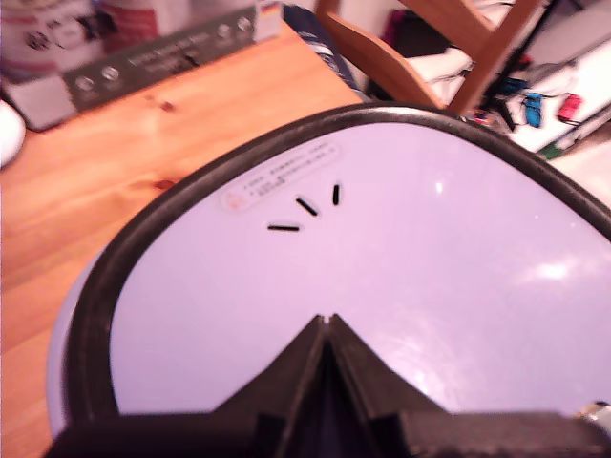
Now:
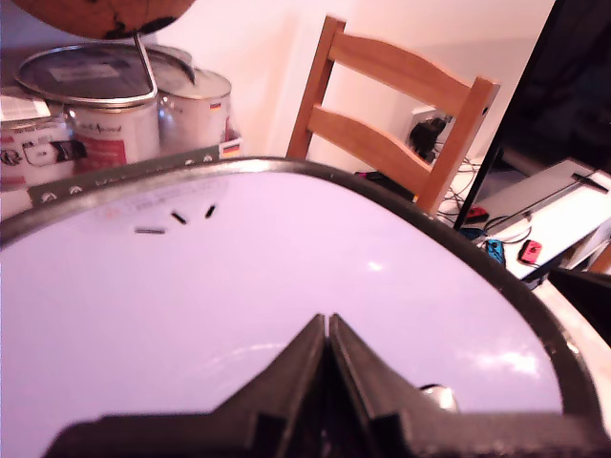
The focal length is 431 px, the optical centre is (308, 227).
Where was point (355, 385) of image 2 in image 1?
on the gripper
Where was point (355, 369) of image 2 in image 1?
on the gripper
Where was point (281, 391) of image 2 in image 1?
on the gripper
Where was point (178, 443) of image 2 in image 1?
on the gripper
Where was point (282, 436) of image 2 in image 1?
on the gripper
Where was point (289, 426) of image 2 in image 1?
on the gripper
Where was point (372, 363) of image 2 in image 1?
on the gripper
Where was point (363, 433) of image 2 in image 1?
on the gripper
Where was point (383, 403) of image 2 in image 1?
on the gripper
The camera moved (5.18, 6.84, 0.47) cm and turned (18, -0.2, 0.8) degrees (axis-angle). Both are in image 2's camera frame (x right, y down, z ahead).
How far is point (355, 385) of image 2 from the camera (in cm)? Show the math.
Match in image 1: it moves with the camera, so can't triangulate
Depth by eye ≈ 8.9 cm
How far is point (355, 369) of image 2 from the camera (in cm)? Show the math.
Match in image 1: it moves with the camera, so can't triangulate
Depth by eye ≈ 9.5 cm
